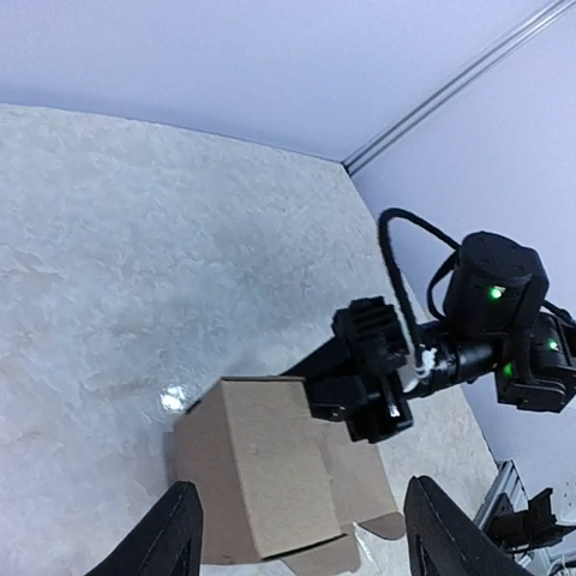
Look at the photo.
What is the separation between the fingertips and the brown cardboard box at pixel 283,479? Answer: About 146mm
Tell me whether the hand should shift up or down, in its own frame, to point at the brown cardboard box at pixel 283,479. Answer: Down
